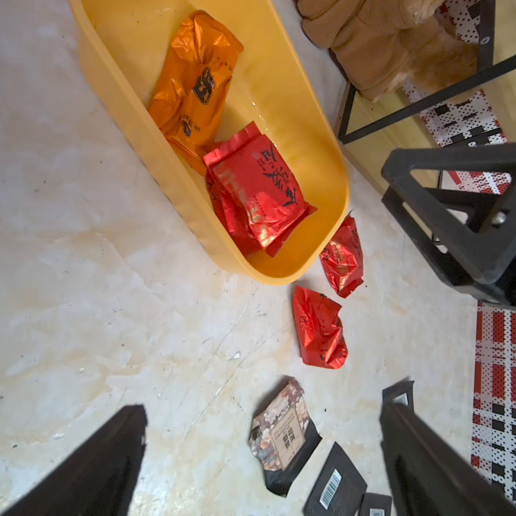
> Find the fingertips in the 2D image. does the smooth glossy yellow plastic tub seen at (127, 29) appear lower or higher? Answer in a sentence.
The smooth glossy yellow plastic tub seen at (127, 29) is higher in the 2D image.
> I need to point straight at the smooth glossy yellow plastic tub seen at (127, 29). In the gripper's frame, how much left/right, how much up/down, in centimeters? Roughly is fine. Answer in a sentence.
The alignment correction needed for the smooth glossy yellow plastic tub seen at (127, 29) in the gripper's own frame is 11 cm to the left and 13 cm up.
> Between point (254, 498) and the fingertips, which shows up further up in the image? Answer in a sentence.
In the image, the fingertips appear further up.
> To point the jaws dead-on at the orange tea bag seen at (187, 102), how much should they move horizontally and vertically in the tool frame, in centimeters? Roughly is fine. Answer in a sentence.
The alignment correction needed for the orange tea bag seen at (187, 102) in the gripper's own frame is 6 cm to the left and 9 cm up.
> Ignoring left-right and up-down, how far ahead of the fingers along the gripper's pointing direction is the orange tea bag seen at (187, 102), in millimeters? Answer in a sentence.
Moving straight along its axis, the tool tip reaches the level of the orange tea bag seen at (187, 102) after 204 mm.
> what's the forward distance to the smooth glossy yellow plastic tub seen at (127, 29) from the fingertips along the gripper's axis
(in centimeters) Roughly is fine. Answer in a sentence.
Along the tool axis, the smooth glossy yellow plastic tub seen at (127, 29) sits beyond the tool tip by 22 cm.
